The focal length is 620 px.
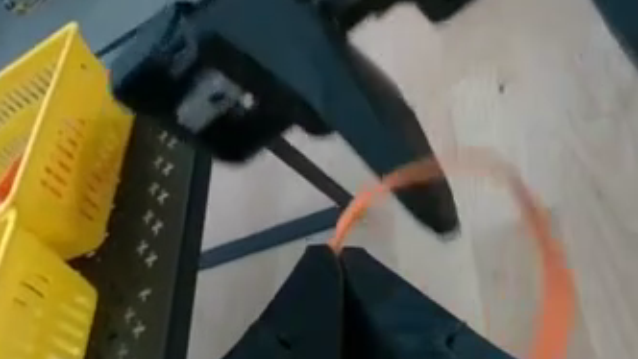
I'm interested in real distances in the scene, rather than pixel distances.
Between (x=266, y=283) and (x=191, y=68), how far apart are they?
0.956 ft

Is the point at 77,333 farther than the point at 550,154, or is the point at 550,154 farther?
the point at 550,154

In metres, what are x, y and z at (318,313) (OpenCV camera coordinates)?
(0.000, 0.017, 0.079)

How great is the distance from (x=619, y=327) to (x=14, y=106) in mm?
335

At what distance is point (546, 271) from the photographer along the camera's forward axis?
328 mm

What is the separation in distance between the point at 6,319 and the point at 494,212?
257 millimetres

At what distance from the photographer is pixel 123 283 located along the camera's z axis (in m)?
0.267

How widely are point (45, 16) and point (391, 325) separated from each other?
4.163 m

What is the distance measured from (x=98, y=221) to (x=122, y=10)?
9.929 ft

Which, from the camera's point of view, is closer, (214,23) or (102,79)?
(214,23)

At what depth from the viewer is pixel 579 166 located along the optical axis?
346 mm

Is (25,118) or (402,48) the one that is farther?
(402,48)

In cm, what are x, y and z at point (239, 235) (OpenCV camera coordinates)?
(-6.2, 4.3, 47.7)

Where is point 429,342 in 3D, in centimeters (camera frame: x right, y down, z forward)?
(1.2, 1.8, 7.1)

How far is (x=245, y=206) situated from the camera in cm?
49.0

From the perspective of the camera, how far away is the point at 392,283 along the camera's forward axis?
3.52 inches

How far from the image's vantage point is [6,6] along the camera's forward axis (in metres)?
4.330

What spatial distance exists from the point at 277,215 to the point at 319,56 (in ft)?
1.078

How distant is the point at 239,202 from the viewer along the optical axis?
49.6 cm

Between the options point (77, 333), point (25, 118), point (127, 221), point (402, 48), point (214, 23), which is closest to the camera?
point (214, 23)

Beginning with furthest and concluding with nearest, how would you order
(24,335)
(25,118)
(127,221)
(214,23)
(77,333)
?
(25,118) → (127,221) → (77,333) → (24,335) → (214,23)

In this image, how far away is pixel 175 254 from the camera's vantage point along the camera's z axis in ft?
0.849

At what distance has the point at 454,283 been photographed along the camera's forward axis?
35.4cm
